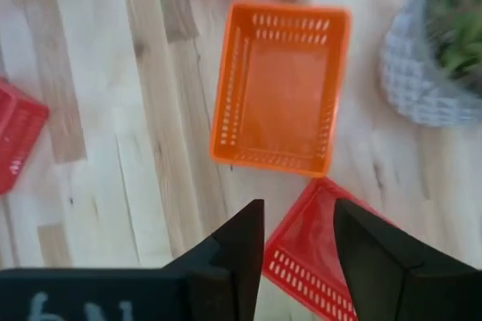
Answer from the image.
When adding a border on one side to centre the red basket seen at [15, 116], which side is left without a border, right or left?
right
Which side of the image, right or left, is farther from the red basket seen at [15, 116]?
right
